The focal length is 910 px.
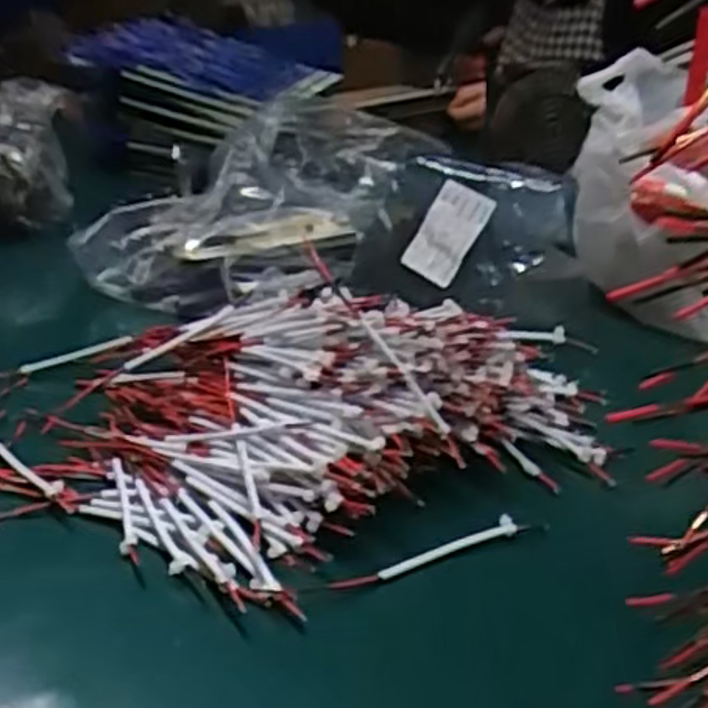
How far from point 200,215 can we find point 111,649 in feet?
1.463

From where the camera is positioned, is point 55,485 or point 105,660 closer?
point 105,660

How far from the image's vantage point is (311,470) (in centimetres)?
43.6

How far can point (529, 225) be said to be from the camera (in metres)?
0.633

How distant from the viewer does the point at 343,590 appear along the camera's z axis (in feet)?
1.356

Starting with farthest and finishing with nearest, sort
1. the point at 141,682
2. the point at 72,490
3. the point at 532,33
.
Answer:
1. the point at 532,33
2. the point at 72,490
3. the point at 141,682

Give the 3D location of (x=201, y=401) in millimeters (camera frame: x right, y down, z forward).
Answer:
(-87, 27, 521)

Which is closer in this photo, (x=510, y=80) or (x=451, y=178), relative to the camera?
(x=451, y=178)

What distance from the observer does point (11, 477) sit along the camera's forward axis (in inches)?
18.85

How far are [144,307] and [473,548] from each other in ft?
1.226

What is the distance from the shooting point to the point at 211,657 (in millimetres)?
372

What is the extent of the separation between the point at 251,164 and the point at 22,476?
0.414 metres

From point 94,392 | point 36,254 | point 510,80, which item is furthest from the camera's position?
point 510,80

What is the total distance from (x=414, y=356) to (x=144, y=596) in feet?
0.609

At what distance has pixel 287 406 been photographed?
482 mm

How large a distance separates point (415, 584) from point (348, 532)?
0.127 feet

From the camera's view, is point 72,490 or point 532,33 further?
point 532,33

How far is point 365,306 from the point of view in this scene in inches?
19.99

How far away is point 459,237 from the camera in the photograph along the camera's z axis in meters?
0.656

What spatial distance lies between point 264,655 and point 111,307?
40.9cm

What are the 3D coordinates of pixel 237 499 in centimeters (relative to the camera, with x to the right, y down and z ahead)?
(-5.8, 7.2, 45.1)

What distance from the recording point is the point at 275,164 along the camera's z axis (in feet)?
2.732

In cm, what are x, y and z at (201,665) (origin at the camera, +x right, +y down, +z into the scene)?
(-6.1, 12.5, 36.8)
